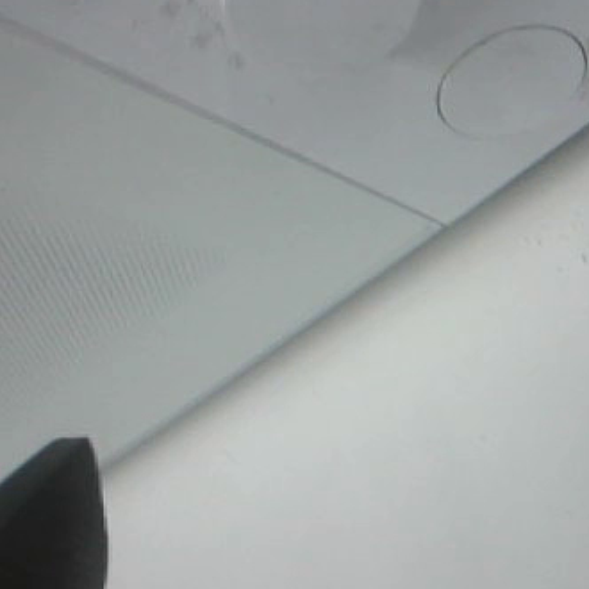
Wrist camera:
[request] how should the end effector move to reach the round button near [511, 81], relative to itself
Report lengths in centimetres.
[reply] right 4.2 centimetres, up 3.6 centimetres and forward 10.6 centimetres
